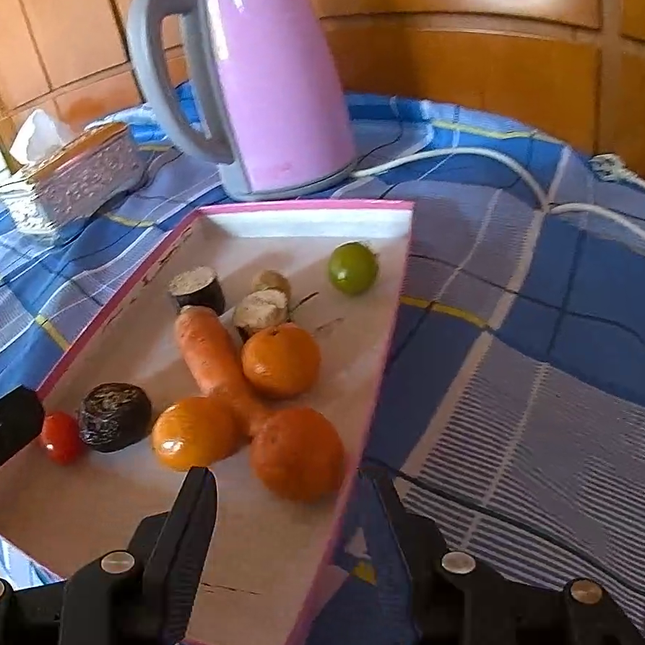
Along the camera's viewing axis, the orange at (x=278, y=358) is 21.8 cm out.
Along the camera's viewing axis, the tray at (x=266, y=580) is 16.5 cm out.
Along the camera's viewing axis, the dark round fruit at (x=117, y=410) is 22.0 cm out.
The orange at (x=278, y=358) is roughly 3.9 cm across.
